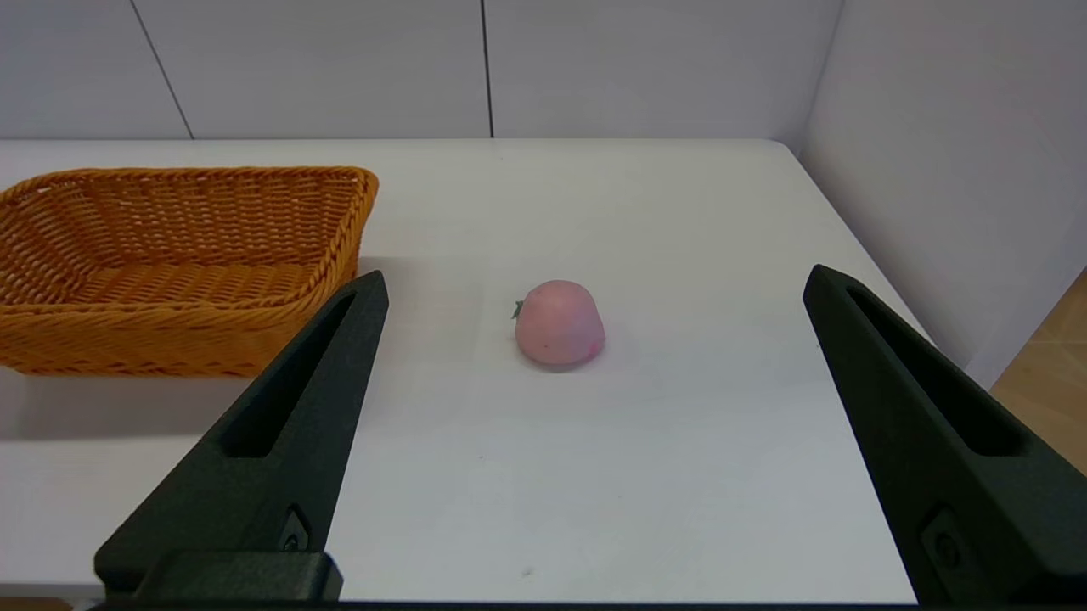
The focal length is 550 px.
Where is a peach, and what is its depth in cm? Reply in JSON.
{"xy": [560, 322], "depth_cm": 35.3}
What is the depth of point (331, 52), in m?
0.645
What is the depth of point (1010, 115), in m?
0.382
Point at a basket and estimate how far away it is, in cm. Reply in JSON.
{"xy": [179, 255], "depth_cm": 47.8}
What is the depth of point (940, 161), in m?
0.450
